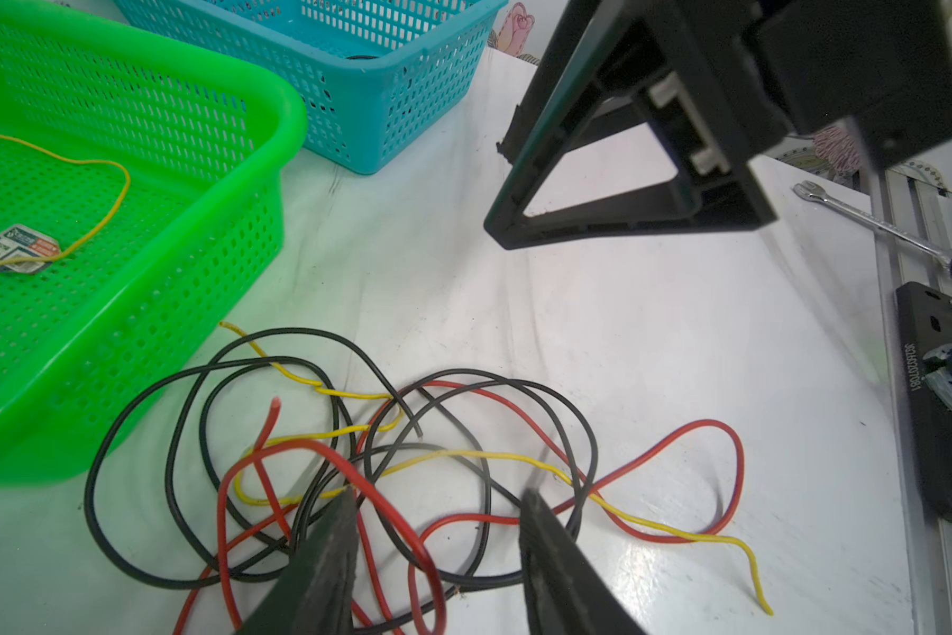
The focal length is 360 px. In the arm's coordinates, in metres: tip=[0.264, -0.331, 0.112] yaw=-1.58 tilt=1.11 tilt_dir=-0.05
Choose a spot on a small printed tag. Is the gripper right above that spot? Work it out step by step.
Small printed tag: at (19, 241)
Where the gripper would land: (422, 547)
Gap right in the picture ≈ -0.288 m
Gap up in the picture ≈ 0.167 m
Picture right, in the arm's axes = (cos(yaw), sin(yaw)) = (cos(-1.58), sin(-1.58)) = (-0.009, -1.000)
Picture up, in the arm's axes = (-sin(yaw), cos(yaw)) = (1.000, -0.009)
Move = gap right × picture right + gap up × picture up = -0.288 × (-0.009, -1.000) + 0.167 × (1.000, -0.009) = (0.170, 0.286) m
Goal = tip + move = (0.264, -0.331) + (0.170, 0.286) = (0.434, -0.045) m
Distance to move = √(0.170² + 0.286²) = 0.333 m
Lined up (within 0.02 m)? 0.333 ≥ 0.02, so no
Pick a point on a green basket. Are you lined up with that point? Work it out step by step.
Green basket: at (54, 342)
Where the gripper would land: (422, 547)
Gap right in the picture ≈ -0.128 m
Gap up in the picture ≈ 0.046 m
Picture right, in the arm's axes = (cos(yaw), sin(yaw)) = (cos(-1.58), sin(-1.58)) = (-0.009, -1.000)
Picture up, in the arm's axes = (-sin(yaw), cos(yaw)) = (1.000, -0.009)
Move = gap right × picture right + gap up × picture up = -0.128 × (-0.009, -1.000) + 0.046 × (1.000, -0.009) = (0.047, 0.128) m
Goal = tip + move = (0.264, -0.331) + (0.047, 0.128) = (0.311, -0.203) m
Distance to move = √(0.047² + 0.128²) = 0.136 m
Lined up (within 0.02 m)? 0.136 ≥ 0.02, so no
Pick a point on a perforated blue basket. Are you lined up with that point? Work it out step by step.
Perforated blue basket: at (378, 62)
Where the gripper would land: (422, 547)
Gap right in the picture ≈ -0.040 m
Gap up in the picture ≈ 0.240 m
Picture right, in the arm's axes = (cos(yaw), sin(yaw)) = (cos(-1.58), sin(-1.58)) = (-0.009, -1.000)
Picture up, in the arm's axes = (-sin(yaw), cos(yaw)) = (1.000, -0.009)
Move = gap right × picture right + gap up × picture up = -0.040 × (-0.009, -1.000) + 0.240 × (1.000, -0.009) = (0.240, 0.038) m
Goal = tip + move = (0.264, -0.331) + (0.240, 0.038) = (0.504, -0.293) m
Distance to move = √(0.240² + 0.038²) = 0.243 m
Lined up (within 0.02 m)? 0.243 ≥ 0.02, so no
